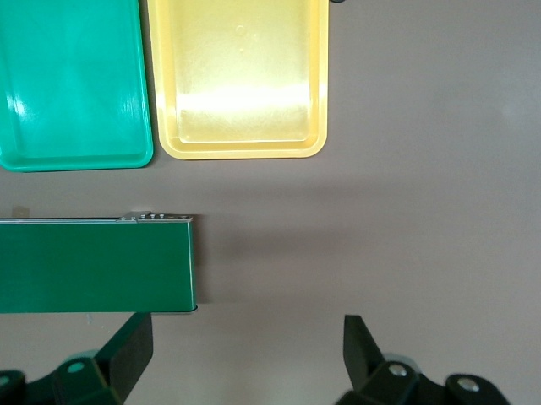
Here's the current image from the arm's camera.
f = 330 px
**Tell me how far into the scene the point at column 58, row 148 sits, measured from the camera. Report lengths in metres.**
around 0.538 metres

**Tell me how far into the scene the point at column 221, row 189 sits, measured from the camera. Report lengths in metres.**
around 0.554 metres

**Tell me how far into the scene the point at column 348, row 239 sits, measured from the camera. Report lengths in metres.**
around 0.575 metres

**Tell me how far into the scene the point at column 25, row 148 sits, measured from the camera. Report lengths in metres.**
around 0.537 metres

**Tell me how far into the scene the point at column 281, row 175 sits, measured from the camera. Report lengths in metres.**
around 0.551 metres

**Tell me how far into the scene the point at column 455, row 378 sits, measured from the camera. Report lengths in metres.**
around 0.100 metres

